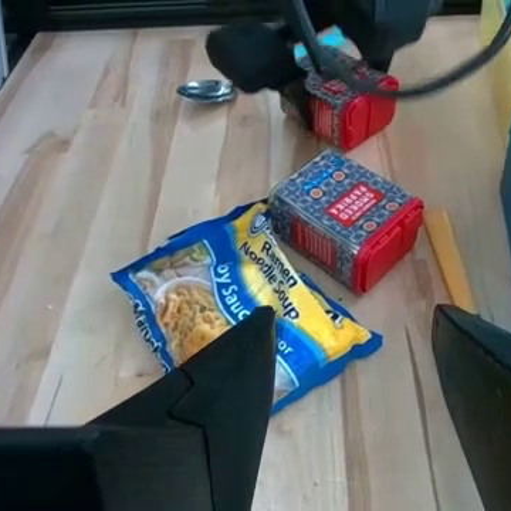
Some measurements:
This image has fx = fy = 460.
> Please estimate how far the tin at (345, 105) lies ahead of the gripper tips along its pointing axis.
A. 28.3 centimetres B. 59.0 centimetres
A
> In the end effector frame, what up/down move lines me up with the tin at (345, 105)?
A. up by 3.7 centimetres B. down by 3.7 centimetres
A
